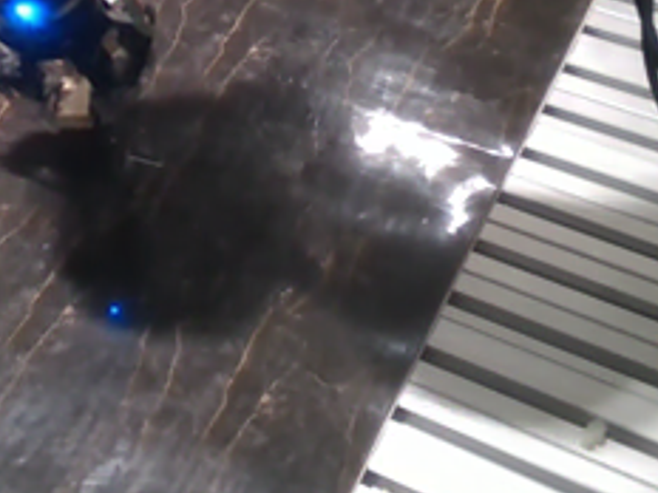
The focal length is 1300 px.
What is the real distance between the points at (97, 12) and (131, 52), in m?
0.04
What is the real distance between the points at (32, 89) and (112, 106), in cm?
5.7
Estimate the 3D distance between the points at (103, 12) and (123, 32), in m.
0.02
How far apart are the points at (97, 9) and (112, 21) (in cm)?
1.8
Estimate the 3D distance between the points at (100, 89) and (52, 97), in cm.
5.1
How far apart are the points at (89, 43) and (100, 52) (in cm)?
3.2
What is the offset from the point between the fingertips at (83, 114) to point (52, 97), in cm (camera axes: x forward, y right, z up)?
-1.4, -2.0, 1.2
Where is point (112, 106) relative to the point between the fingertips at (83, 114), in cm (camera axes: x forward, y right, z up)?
-2.1, 2.3, 0.7
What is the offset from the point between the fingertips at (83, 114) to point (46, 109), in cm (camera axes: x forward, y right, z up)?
-2.4, -2.2, 0.5
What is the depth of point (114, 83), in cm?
89.3
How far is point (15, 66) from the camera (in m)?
0.90
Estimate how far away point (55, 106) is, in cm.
92.8
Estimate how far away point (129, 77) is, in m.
0.88
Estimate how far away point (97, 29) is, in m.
0.84
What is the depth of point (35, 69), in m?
0.87
